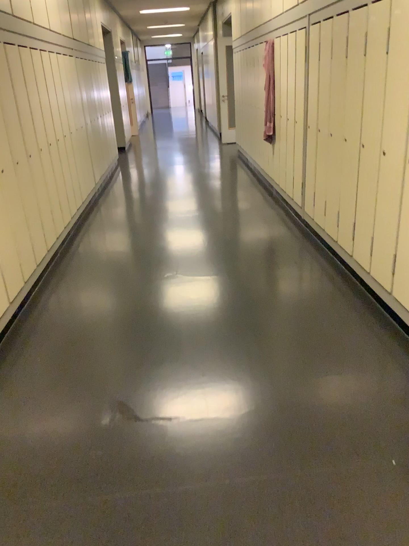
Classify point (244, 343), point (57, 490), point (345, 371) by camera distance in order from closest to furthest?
point (57, 490) < point (345, 371) < point (244, 343)

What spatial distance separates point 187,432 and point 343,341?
1.10m

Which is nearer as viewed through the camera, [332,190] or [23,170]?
[23,170]

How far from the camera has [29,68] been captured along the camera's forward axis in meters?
3.68

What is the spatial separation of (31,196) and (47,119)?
97 centimetres

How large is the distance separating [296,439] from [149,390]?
772mm

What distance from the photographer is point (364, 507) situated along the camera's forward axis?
63.3 inches

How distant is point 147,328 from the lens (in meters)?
2.87

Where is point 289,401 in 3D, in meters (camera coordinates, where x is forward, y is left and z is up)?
(2.16, -0.41, -0.64)

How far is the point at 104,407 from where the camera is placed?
2.21 metres

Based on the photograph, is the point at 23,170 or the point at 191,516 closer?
the point at 191,516

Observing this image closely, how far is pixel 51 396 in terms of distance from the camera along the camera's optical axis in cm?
231

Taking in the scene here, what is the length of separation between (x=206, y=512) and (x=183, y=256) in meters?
2.51

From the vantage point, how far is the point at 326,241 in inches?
154

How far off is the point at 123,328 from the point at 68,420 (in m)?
0.83

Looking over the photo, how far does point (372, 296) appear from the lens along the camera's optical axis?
3.03 meters

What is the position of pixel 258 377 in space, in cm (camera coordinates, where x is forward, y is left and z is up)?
(234, -28, -57)

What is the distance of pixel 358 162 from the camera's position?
295 centimetres

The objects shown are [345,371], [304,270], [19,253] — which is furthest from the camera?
[304,270]

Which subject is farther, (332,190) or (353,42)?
(332,190)

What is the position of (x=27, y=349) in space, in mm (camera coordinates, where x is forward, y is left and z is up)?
(2732, 1060, -498)

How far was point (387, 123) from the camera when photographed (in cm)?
250

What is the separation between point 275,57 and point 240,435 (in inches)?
169
